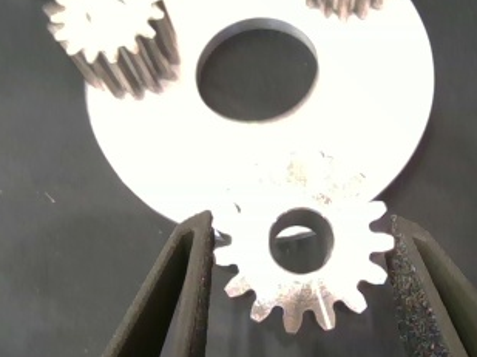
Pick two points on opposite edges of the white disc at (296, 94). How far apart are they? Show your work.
True size ~ 13.7 cm
Edge pixels: (87, 94), (431, 94)
Size in the image = 431 - 87 = 344 px
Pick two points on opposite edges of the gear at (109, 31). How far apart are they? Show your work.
True size ~ 3.9 cm
Edge pixels: (64, 47), (168, 12)
Size in the image = sqrt((168 - 64)**2 + (47 - 12)**2) = 110 px
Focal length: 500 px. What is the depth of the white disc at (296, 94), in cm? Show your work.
Depth = focal length * true size / size in the image = 500 * 13.7 / 344 = 19.9 cm
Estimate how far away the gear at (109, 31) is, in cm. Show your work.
Depth = focal length * true size / size in the image = 500 * 3.9 / 110 = 17.7 cm
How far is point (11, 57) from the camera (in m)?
0.22
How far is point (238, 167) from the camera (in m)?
0.19
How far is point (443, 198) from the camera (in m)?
0.19
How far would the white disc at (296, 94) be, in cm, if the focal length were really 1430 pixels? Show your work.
Depth = focal length * true size / size in the image = 1430 * 13.7 / 344 = 57.0 cm
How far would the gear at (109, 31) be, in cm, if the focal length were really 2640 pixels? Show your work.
Depth = focal length * true size / size in the image = 2640 * 3.9 / 110 = 93.6 cm
